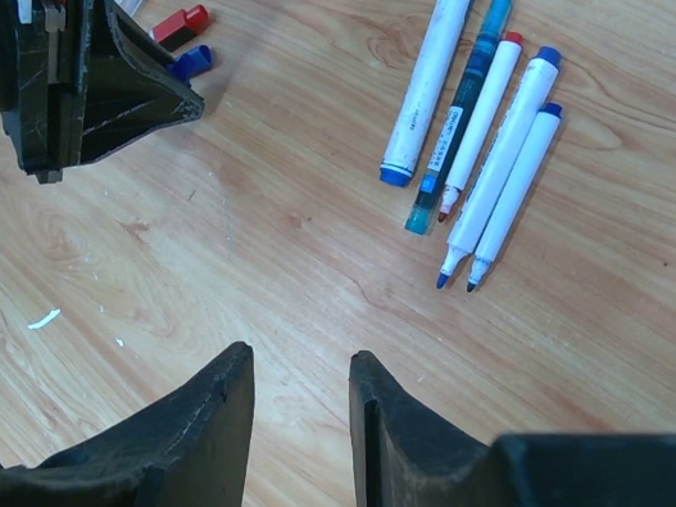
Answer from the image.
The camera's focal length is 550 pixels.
what sideways move puts the gripper in line with the white pen at (544, 128), in cm? Reply in plain English.
Measured left/right from the fingertips, the white pen at (544, 128) sits 10.0 cm right.
Teleop check — nudging the hand 30 cm forward, would it still be short of the white pen at (544, 128)?
No.
